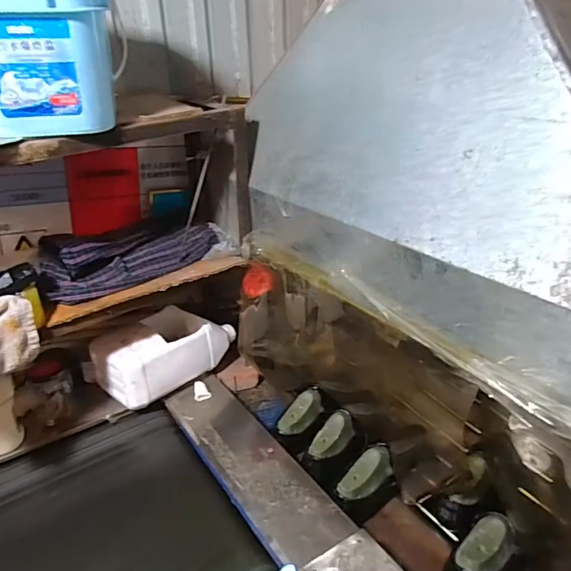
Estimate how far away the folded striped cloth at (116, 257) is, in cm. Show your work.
Edges: (38, 273), (219, 242)
Physical size ≈ 36.5 cm
Apparent size = sqrt((219 - 38)^2 + (273 - 242)^2) = 184 px
Focal length ≈ 460 px
Distance from the camera = focal length * physical size / apparent size = 460 * 36.5 / 184 = 91.2 cm
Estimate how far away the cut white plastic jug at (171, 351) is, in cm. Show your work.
Edges: (104, 390), (232, 326)
Physical size ≈ 31.8 cm
Apparent size = sqrt((232 - 104)^2 + (390 - 326)^2) = 143 px
Distance from the camera = focal length * physical size / apparent size = 460 * 31.8 / 143 = 102.3 cm
